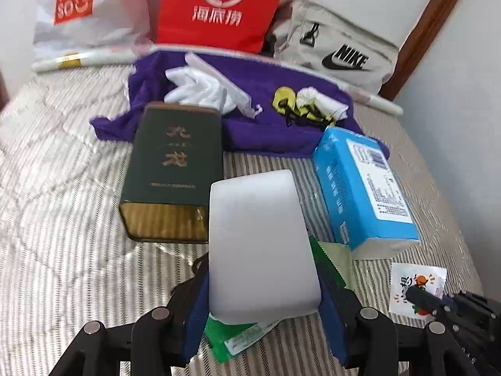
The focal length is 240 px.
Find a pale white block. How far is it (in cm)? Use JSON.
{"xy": [262, 267], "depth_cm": 10.3}
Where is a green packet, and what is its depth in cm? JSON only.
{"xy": [227, 341], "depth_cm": 16.7}
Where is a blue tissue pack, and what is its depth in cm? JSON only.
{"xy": [370, 218], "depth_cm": 21.3}
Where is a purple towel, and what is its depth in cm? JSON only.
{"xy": [266, 135], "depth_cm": 27.2}
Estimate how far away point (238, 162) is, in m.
0.28
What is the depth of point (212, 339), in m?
0.17
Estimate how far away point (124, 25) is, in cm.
28.3
